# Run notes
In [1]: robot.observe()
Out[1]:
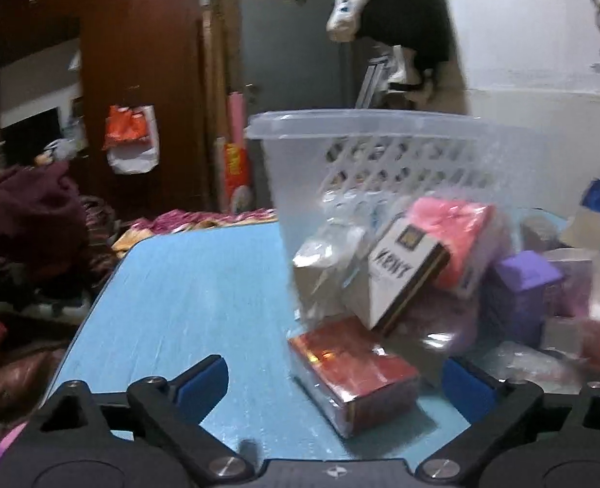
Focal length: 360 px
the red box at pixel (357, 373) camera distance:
6.0 inches
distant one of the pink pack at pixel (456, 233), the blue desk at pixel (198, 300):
the blue desk
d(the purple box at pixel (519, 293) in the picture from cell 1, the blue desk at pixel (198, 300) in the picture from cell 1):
8.8 inches
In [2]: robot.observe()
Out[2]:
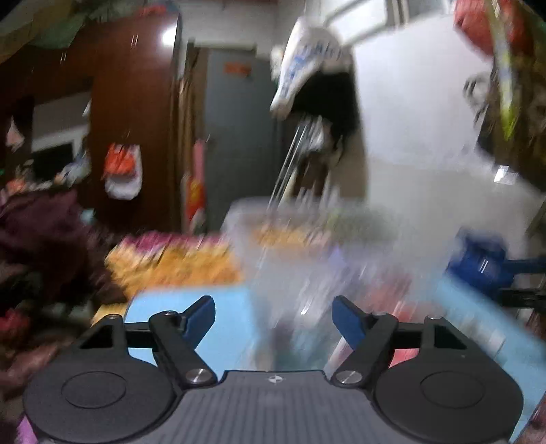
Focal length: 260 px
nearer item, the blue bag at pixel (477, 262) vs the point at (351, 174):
the blue bag at pixel (477, 262)
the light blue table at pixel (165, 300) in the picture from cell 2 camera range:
13.1 inches
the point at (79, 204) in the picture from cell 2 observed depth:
73.2 inches
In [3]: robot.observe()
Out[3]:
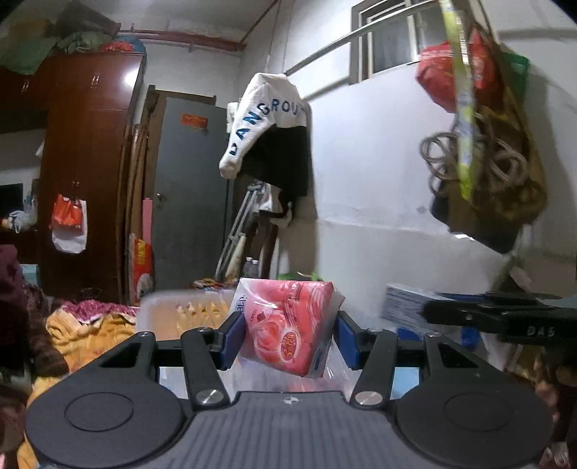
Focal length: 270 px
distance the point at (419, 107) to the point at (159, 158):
87.5 inches
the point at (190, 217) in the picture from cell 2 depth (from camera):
93.9 inches
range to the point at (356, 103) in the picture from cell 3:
41.1 inches
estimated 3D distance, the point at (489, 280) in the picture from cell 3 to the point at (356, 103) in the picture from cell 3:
36.0 inches
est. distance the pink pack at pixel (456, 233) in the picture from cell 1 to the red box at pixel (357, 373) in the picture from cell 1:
3.6 inches
